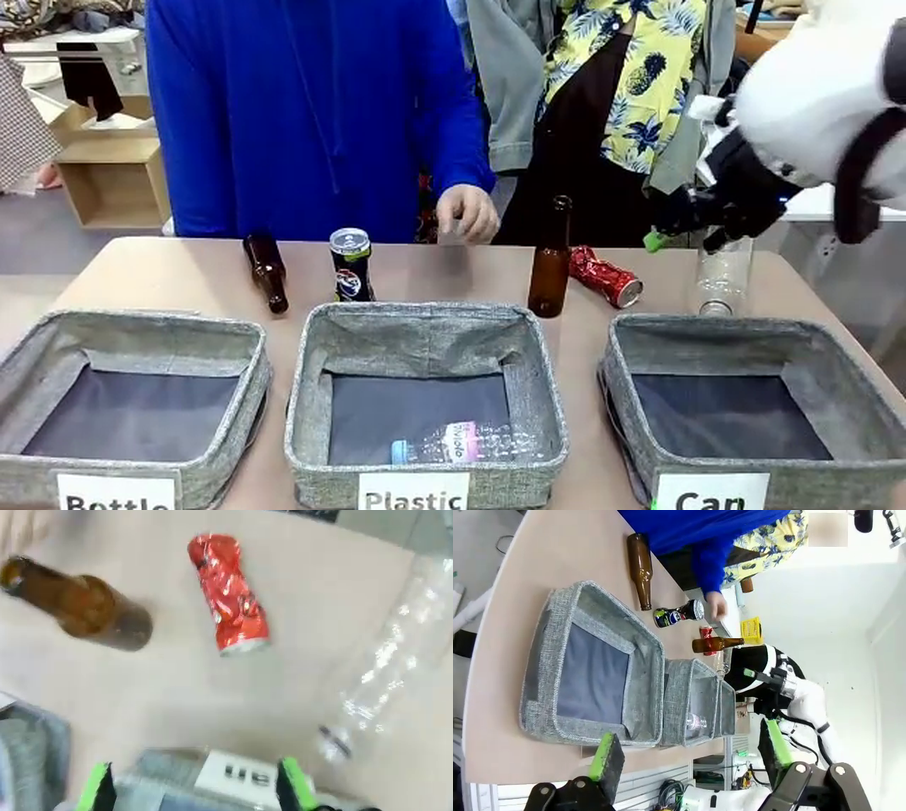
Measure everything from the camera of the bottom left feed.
Edge to edge, the crushed red can seen at (228, 593) spans 0.043 m.
